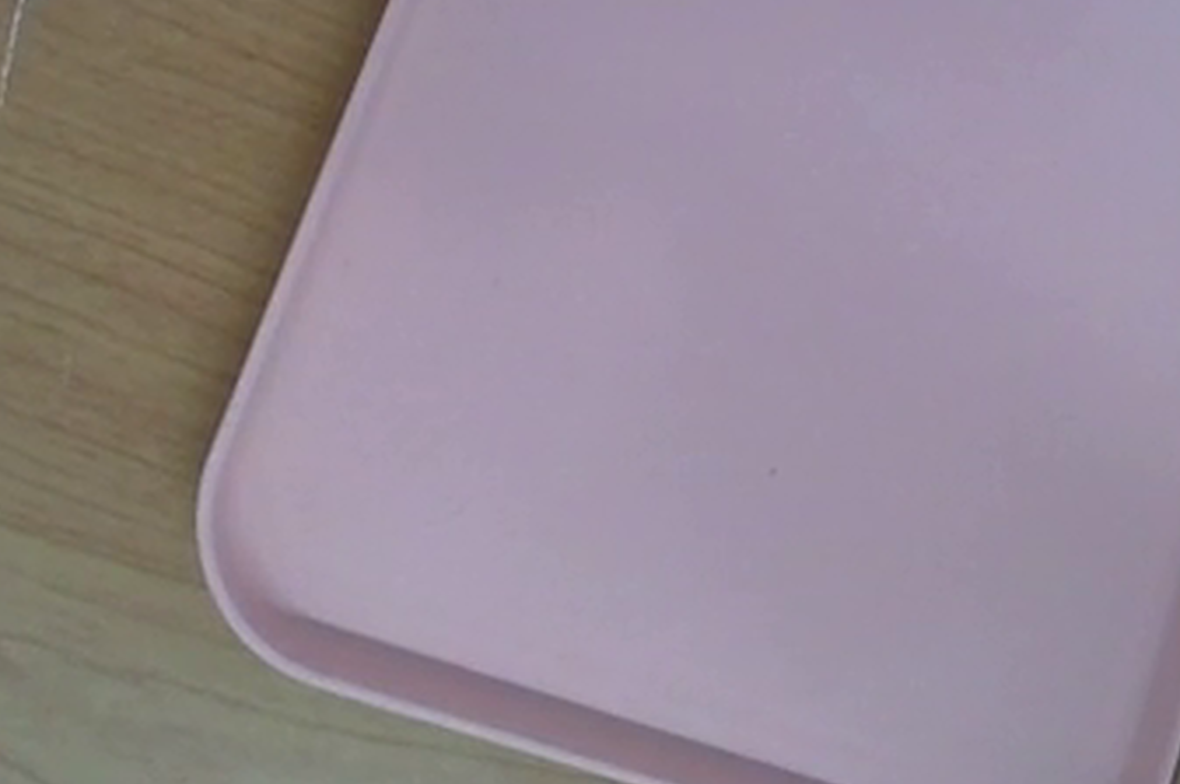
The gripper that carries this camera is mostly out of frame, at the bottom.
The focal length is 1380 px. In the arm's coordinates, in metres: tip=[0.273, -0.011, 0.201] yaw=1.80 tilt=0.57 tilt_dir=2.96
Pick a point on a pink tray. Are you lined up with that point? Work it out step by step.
Pink tray: at (751, 414)
Where the gripper would land: (382, 514)
Error right in the image ≈ 0.079 m
Error up in the image ≈ 0.020 m
Image right, in the arm's axes = (cos(yaw), sin(yaw)) = (cos(1.80), sin(1.80)) = (-0.227, 0.974)
Image up, in the arm's axes = (-sin(yaw), cos(yaw)) = (-0.974, -0.227)
Move = error right * image right + error up * image up = 0.079 * (-0.227, 0.974) + 0.020 * (-0.974, -0.227) = (-0.037, 0.072) m
Target = tip + move = (0.273, -0.011) + (-0.037, 0.072) = (0.236, 0.061) m
Distance to move = sqrt((-0.037)^2 + 0.072^2) = 0.081 m
Lined up (within 0.02 m)? 0.081 >= 0.02, so no
